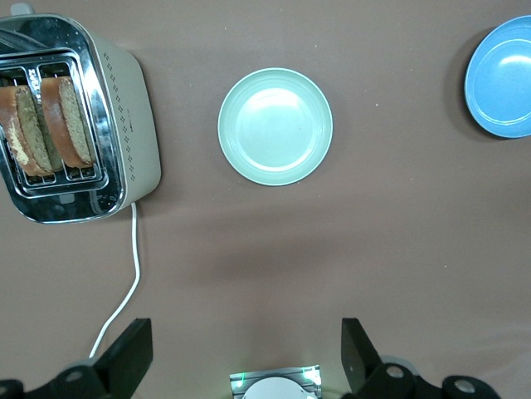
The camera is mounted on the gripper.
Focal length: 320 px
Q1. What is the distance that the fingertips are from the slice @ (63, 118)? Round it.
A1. Approximately 33 centimetres

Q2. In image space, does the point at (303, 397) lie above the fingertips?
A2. No

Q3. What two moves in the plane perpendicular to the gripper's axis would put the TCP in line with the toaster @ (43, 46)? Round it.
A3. 25 centimetres left; 23 centimetres up

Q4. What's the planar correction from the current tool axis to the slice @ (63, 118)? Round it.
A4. 22 centimetres left; 14 centimetres up

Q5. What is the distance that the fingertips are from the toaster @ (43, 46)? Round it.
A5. Approximately 41 centimetres

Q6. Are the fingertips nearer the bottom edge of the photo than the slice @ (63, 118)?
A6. Yes

